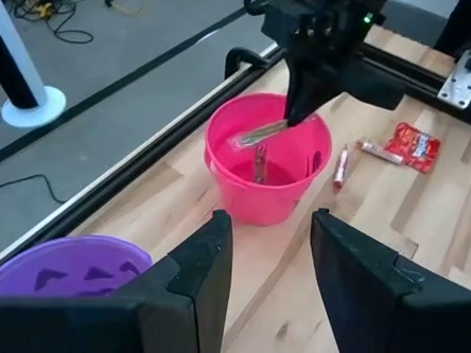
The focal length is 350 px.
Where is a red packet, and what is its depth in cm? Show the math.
Position in the image: (412, 144)
Endpoints: (394, 137), (435, 159)
Apparent span = sqrt((435 - 394)**2 + (159 - 137)**2) = 47 px
Actual span ~ 7.0 cm
Distance from the camera = focal length * actual span / apparent span = 350 * 7.0 / 47 = 52.1 cm
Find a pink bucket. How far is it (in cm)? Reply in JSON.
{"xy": [258, 204], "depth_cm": 39.0}
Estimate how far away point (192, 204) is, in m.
0.466
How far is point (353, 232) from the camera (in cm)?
8.9
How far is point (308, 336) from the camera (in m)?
0.373
